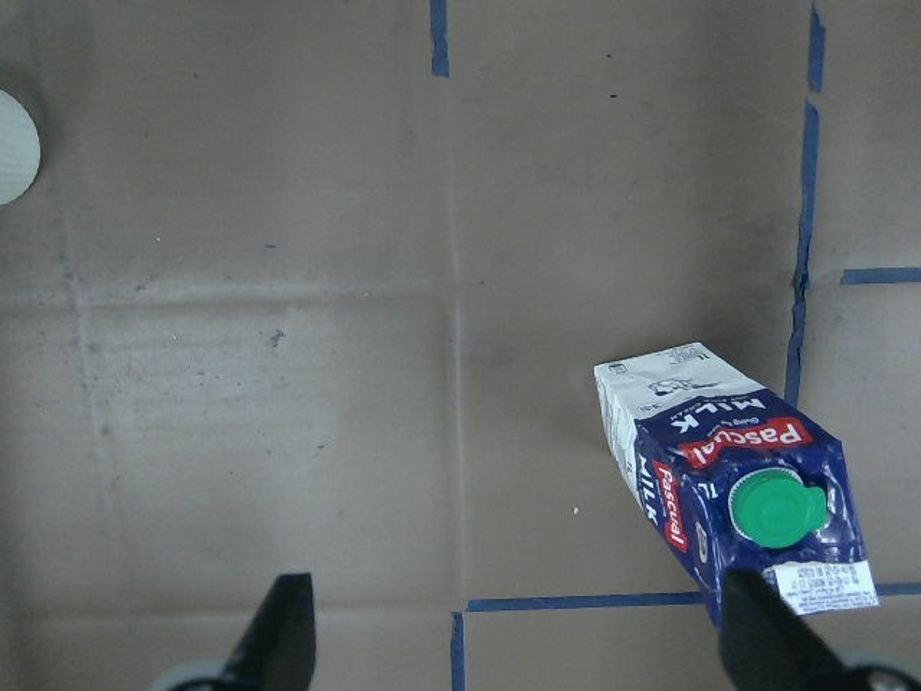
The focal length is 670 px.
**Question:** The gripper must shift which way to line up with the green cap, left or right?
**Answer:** right

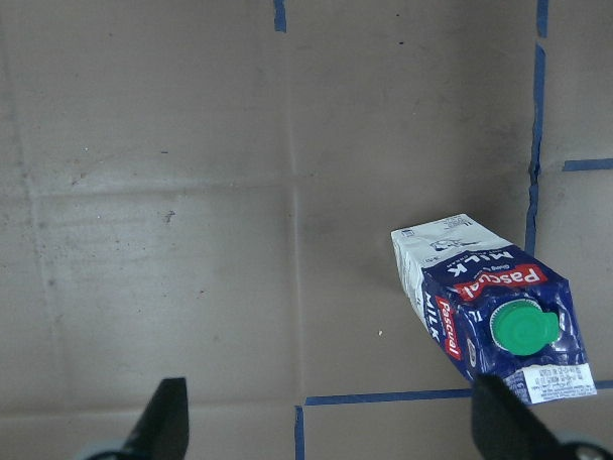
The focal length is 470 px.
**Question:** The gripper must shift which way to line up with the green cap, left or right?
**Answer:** right

